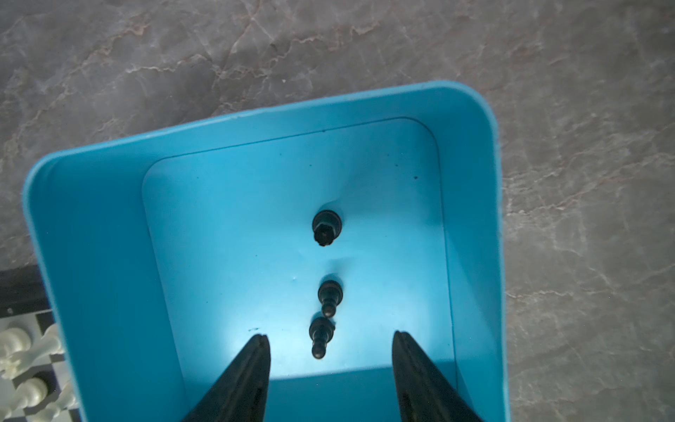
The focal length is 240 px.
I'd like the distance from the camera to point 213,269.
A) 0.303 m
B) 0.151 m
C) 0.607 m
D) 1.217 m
B
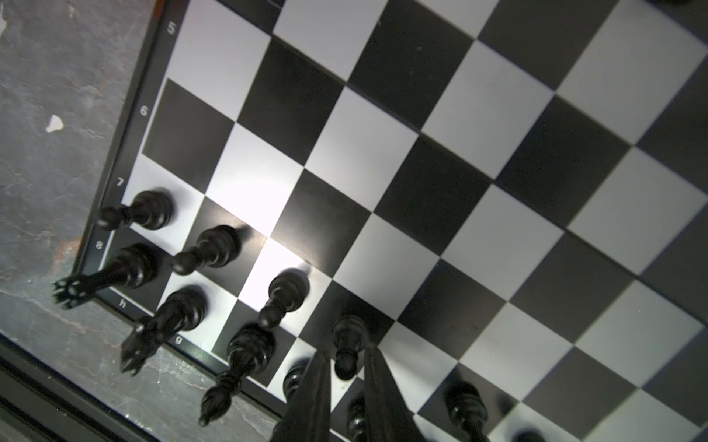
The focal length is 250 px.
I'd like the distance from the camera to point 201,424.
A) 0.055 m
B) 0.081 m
B
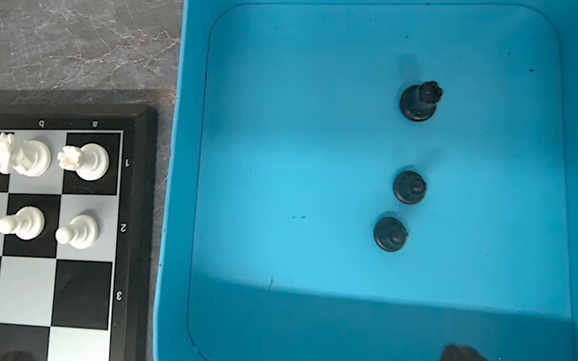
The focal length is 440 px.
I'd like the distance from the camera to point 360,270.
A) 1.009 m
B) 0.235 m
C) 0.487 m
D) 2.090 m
B
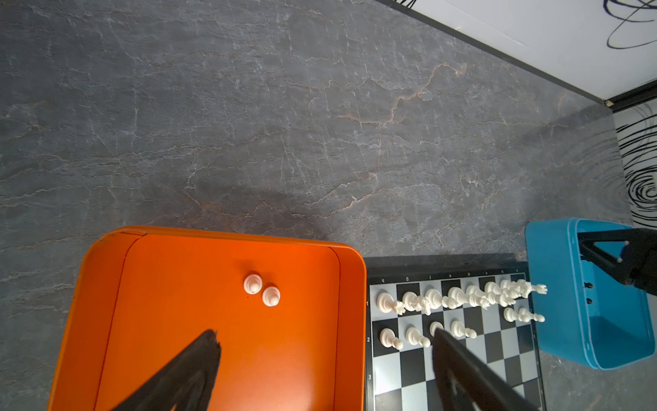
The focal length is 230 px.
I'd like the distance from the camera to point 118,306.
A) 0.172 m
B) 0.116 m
A
